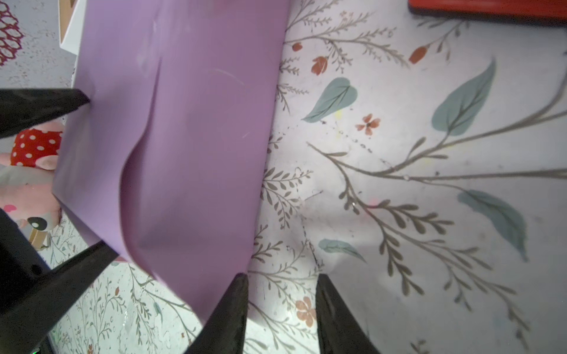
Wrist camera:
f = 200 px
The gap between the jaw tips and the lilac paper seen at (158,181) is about 72 mm.
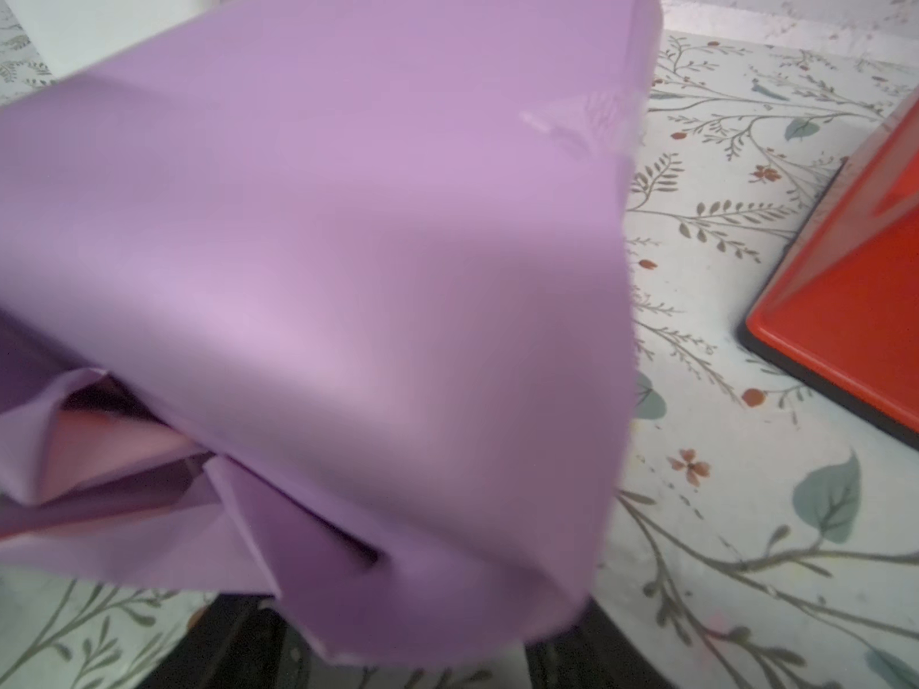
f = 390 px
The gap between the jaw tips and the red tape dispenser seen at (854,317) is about 146 mm.
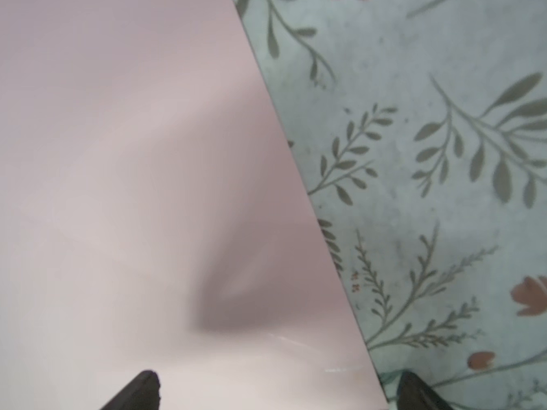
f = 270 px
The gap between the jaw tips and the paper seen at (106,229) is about 92 mm.
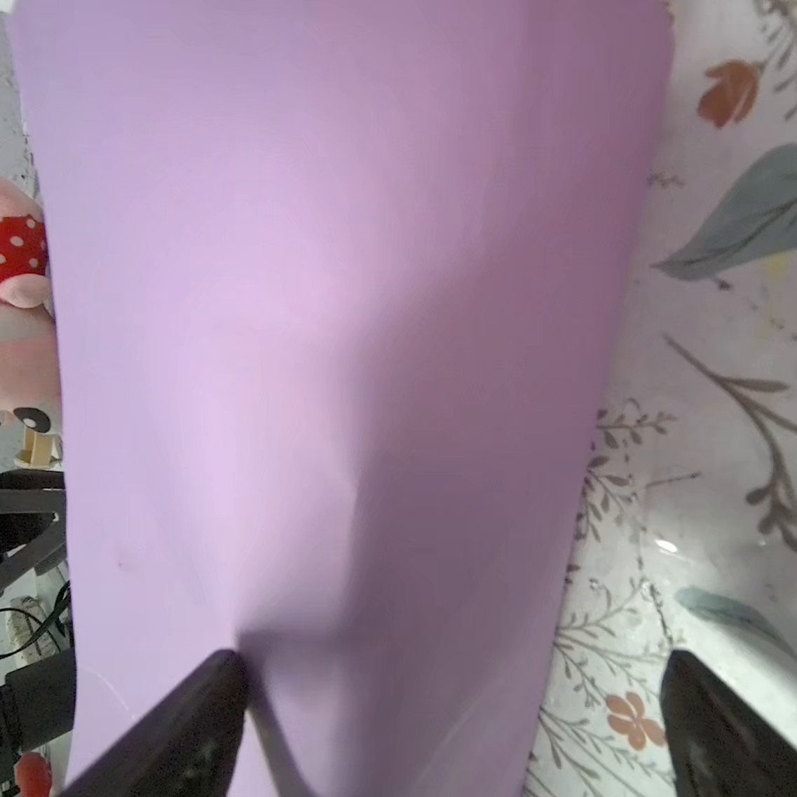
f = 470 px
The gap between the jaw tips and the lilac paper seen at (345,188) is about 87 mm.
